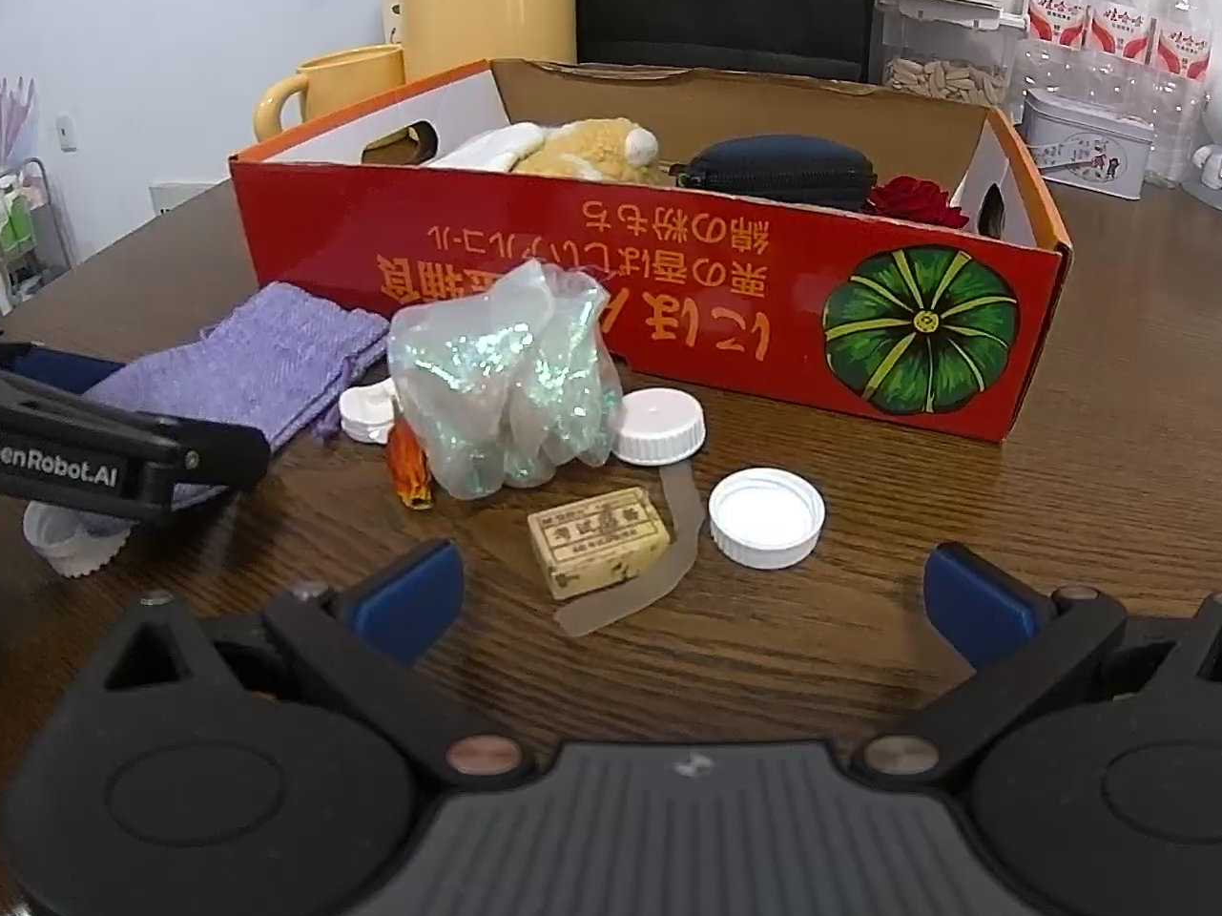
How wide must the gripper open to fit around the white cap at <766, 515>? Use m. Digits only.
0.029
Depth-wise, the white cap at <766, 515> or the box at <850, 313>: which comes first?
white cap
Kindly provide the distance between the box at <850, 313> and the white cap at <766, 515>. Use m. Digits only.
0.067
